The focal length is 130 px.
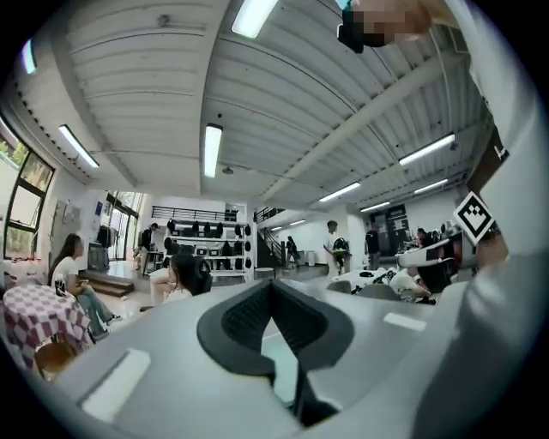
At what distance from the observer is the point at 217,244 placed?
306.0cm

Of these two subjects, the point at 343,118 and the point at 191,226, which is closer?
the point at 343,118

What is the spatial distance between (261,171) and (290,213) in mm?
2929

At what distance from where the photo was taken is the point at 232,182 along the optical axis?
3346 millimetres

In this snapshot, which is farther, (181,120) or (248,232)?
(248,232)

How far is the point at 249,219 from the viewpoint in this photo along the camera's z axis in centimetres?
391.6

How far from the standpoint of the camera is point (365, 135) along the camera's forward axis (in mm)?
1872

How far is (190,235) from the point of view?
9.005ft

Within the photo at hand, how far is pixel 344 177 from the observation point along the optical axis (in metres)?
3.326

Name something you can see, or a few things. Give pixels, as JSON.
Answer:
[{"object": "marker cube", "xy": [474, 218]}]

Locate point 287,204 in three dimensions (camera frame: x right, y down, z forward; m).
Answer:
(0.538, -0.515, 4.811)

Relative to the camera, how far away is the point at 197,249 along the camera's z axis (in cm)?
283.2

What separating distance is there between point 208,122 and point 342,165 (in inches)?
114.38

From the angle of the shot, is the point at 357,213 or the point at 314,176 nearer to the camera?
the point at 314,176

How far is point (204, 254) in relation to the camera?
9.438ft

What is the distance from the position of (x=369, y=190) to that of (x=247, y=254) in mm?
4535

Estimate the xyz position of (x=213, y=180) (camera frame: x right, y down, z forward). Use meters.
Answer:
(-1.587, -0.996, 3.167)

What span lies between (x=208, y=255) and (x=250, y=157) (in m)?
2.468
